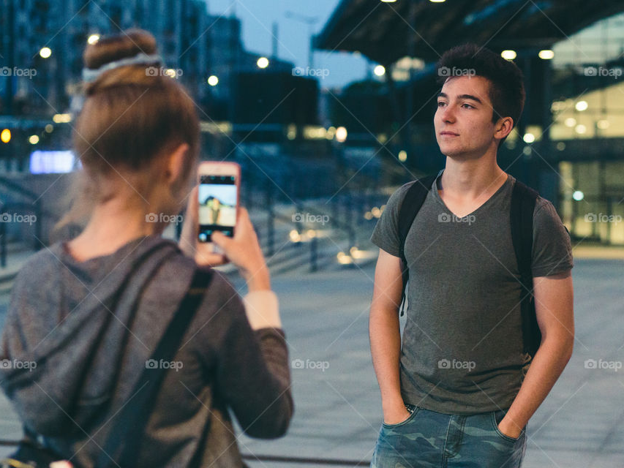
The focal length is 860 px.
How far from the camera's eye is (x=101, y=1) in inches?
2089

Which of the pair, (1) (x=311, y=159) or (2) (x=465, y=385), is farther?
(1) (x=311, y=159)

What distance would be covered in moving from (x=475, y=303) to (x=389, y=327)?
317 mm

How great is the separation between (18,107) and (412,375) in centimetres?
2110

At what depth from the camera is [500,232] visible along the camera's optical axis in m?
2.54

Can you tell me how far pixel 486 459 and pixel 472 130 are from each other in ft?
3.25

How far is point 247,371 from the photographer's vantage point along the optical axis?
158cm

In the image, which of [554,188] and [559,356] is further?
[554,188]

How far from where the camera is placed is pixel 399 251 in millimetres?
2724

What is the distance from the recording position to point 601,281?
1774cm

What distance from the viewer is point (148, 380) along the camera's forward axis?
1.54 meters

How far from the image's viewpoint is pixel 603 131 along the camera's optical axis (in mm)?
33777

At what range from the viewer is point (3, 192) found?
16.5 meters

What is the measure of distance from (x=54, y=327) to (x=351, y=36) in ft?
125

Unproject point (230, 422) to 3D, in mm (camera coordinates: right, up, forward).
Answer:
(-159, -366, 1664)

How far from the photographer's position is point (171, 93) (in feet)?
5.23

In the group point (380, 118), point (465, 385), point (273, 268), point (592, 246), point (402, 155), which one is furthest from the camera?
point (380, 118)

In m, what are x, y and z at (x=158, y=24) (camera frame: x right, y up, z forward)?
(-8.91, 12.16, 49.69)

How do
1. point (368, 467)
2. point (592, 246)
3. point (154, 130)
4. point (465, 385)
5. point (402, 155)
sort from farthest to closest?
point (402, 155) > point (592, 246) > point (368, 467) > point (465, 385) > point (154, 130)

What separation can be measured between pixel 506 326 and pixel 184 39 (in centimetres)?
2408

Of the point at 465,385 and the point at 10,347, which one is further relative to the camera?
the point at 465,385

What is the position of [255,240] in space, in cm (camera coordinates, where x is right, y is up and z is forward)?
(-12, -1, 176)

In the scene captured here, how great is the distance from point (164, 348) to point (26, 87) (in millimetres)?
29984
